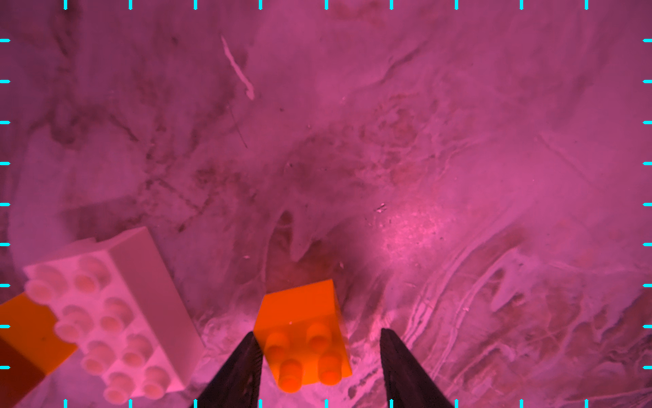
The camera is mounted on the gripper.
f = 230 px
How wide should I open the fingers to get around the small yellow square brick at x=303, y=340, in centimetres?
3.1
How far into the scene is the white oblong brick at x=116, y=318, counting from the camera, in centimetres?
8.2
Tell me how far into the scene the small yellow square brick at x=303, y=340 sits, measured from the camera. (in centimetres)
8.8
